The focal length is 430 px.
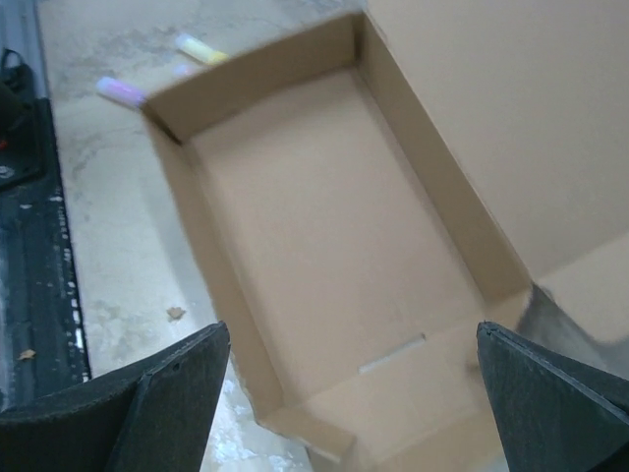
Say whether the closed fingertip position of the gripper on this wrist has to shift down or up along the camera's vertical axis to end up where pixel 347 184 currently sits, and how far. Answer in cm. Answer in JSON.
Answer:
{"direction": "up", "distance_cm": 7.4}

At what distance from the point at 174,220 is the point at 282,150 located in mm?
135

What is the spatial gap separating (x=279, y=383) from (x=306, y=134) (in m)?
0.22

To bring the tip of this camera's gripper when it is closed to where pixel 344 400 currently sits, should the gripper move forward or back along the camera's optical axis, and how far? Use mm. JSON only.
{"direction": "forward", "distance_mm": 179}

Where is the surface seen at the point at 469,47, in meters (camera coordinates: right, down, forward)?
(0.124, -0.151, 0.331)

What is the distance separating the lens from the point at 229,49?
555 mm

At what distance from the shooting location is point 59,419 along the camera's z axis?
0.07 m

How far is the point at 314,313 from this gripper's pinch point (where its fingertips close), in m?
0.21

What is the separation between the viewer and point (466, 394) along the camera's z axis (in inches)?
12.20

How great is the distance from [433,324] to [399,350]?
35 mm

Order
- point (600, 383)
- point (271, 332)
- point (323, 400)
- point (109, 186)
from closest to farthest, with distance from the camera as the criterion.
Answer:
point (600, 383) < point (323, 400) < point (271, 332) < point (109, 186)

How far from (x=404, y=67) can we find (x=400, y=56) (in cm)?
1.0

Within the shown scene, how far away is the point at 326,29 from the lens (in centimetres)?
35.3

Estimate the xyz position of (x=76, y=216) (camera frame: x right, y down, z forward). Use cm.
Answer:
(-24.4, -1.9, 46.4)

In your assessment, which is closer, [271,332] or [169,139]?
[271,332]

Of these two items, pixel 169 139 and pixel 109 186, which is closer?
pixel 169 139

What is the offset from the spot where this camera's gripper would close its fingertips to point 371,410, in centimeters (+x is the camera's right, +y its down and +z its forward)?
(3.0, 10.4, 17.1)

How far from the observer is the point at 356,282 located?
0.35 m

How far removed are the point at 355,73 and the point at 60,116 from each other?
37.5 cm

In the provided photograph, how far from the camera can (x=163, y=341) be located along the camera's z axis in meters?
0.38

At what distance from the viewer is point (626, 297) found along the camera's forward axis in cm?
24.8

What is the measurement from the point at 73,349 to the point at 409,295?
0.29 m

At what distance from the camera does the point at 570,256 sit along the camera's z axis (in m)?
0.27

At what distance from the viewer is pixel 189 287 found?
15.73 inches

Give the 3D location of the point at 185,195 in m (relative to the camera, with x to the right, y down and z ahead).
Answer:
(-0.104, -0.033, 0.360)

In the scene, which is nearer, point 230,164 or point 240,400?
point 240,400

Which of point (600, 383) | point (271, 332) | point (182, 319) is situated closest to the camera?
point (600, 383)
